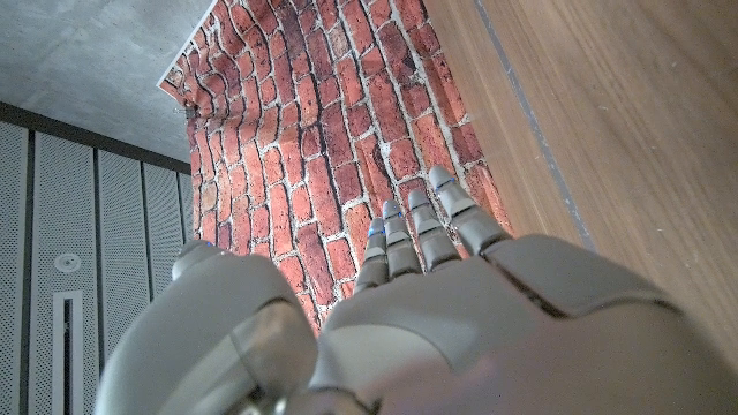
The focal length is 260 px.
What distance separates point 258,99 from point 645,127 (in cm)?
91.3

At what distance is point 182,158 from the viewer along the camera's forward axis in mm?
1584

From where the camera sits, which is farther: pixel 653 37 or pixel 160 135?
pixel 160 135

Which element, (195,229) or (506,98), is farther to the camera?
(195,229)

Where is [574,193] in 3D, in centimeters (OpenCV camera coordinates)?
(20.5, -1.9, 24.9)

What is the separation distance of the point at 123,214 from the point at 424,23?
1.515 m

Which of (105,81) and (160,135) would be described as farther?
(160,135)

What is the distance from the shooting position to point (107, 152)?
1256 mm

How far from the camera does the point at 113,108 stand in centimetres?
114.4

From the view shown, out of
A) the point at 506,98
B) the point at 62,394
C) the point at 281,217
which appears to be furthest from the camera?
the point at 62,394

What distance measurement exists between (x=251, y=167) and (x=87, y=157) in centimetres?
105.3

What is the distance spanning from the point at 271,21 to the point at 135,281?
1.223m

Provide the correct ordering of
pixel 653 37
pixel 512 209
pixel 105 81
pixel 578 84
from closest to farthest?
pixel 653 37, pixel 578 84, pixel 512 209, pixel 105 81

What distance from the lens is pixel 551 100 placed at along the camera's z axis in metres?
0.237

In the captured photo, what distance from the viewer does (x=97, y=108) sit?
3.679 feet

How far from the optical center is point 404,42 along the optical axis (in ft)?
2.141

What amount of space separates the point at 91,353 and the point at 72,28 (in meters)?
1.076

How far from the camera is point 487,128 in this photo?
0.453 metres

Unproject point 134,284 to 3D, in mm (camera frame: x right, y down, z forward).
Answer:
(-1073, 301, 1202)

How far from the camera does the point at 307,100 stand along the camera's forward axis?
2.438 ft

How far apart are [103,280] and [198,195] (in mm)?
721

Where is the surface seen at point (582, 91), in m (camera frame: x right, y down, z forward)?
(0.166, -0.085, 0.194)

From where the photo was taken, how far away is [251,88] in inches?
34.41
